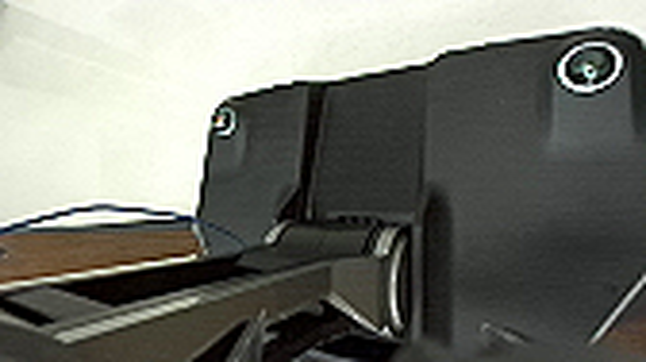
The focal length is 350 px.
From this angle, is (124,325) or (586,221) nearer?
(124,325)

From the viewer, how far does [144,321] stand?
6.14 inches

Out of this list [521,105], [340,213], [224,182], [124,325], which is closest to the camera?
[124,325]

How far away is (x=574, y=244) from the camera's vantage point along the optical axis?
367mm

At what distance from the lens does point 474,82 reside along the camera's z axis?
0.433 metres

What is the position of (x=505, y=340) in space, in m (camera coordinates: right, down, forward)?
(0.057, 0.050, 0.108)

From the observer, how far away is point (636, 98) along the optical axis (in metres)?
0.355

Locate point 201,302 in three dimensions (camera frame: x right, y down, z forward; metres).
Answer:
(-0.062, 0.063, 0.179)

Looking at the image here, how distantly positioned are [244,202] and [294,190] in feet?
0.346

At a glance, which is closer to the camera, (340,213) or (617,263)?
(617,263)

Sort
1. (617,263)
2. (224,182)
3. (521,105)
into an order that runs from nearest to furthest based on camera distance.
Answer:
1. (617,263)
2. (521,105)
3. (224,182)

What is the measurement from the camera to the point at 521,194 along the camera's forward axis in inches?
15.52

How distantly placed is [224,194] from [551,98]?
50.5 centimetres

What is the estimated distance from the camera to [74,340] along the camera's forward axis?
13.3cm

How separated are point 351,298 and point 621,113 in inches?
13.26

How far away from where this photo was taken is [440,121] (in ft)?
1.459

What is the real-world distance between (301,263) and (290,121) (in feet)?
1.038

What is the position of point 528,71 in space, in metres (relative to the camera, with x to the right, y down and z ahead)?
(0.242, -0.129, 0.406)

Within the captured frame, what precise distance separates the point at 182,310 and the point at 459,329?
1.105 feet

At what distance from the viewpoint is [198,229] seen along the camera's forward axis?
603 mm

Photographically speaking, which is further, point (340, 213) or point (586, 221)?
point (340, 213)

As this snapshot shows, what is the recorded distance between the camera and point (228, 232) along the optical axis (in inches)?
22.92

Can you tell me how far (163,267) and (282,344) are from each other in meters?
0.112
